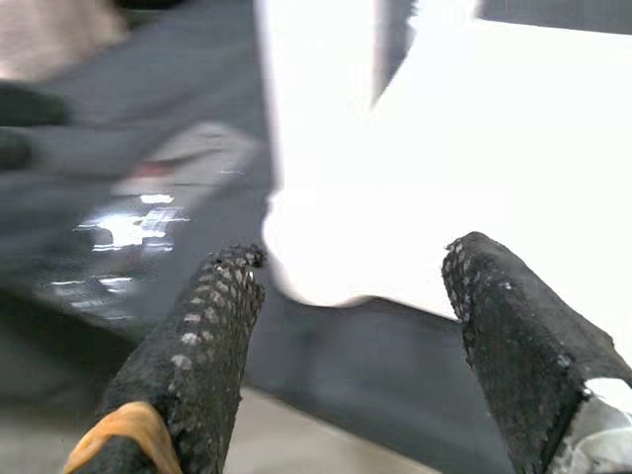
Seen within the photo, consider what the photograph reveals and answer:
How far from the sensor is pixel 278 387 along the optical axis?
0.210 meters

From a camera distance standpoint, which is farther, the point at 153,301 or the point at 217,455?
the point at 153,301

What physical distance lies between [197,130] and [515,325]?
346 millimetres

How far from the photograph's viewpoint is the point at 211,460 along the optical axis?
0.064m

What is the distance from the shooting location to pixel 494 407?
7.7 centimetres

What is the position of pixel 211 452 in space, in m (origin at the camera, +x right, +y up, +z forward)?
(-0.016, -0.036, 0.064)

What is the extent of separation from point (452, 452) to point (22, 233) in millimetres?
307

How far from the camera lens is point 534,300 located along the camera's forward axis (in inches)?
2.67

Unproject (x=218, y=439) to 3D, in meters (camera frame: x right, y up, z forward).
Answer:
(-0.016, -0.035, 0.067)

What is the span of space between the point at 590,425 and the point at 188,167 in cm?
32.0

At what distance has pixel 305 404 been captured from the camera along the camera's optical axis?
0.673 feet

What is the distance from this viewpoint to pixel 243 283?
0.086m

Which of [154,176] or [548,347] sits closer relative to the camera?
[548,347]

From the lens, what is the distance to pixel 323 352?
221 mm

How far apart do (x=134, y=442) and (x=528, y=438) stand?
0.201 feet

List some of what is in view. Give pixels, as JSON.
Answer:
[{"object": "socket", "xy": [326, 256]}]

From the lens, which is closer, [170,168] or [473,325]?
[473,325]

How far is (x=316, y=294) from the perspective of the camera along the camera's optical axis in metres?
0.222
